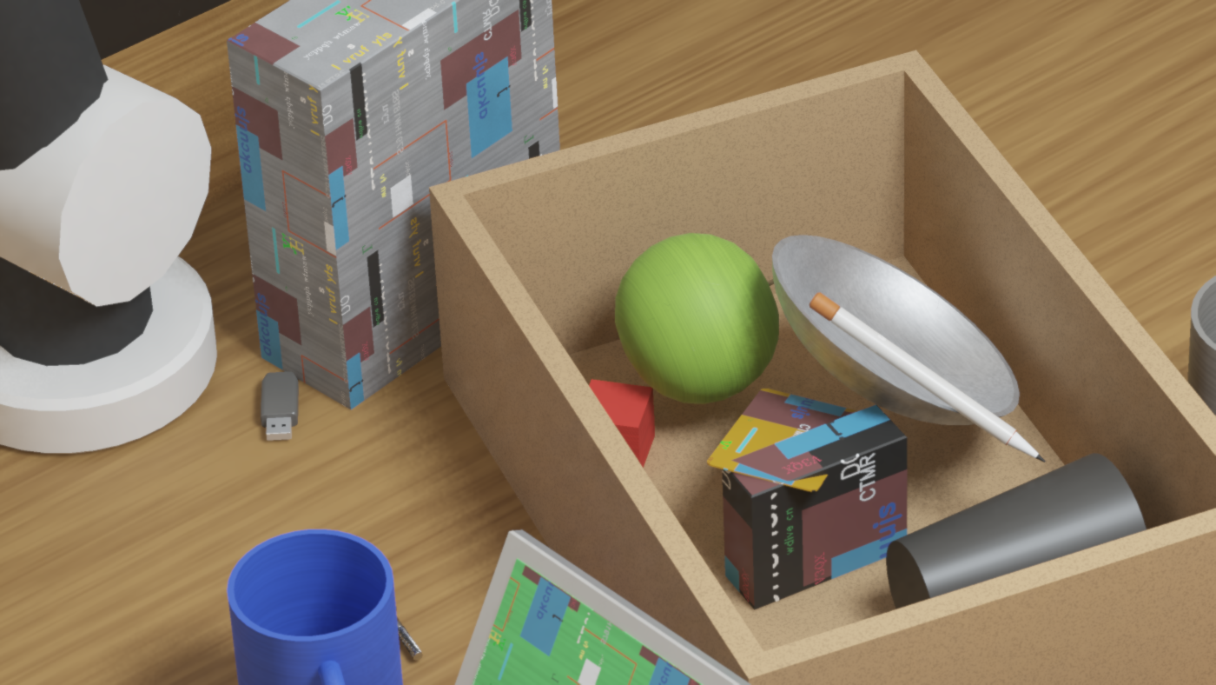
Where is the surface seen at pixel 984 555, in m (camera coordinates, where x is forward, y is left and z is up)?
(2.155, -0.171, -0.097)

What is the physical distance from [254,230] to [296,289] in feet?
0.117

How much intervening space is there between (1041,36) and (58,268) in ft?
1.986

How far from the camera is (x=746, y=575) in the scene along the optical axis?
2218 mm

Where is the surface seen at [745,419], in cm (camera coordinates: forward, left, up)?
(223.7, -6.5, -3.6)

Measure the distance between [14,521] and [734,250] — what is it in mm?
372

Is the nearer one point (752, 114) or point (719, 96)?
point (752, 114)

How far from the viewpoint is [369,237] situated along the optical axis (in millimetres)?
2305

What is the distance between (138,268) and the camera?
2.297 metres

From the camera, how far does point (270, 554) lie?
2.139 m

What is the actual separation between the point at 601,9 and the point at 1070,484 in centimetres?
54.4

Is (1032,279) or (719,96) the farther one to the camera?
(719,96)

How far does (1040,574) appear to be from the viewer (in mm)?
2063

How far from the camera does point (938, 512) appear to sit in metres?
2.273

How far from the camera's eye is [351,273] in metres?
2.306

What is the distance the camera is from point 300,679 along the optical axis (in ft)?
6.888

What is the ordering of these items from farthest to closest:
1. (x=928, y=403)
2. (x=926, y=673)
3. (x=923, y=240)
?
(x=923, y=240) > (x=928, y=403) > (x=926, y=673)
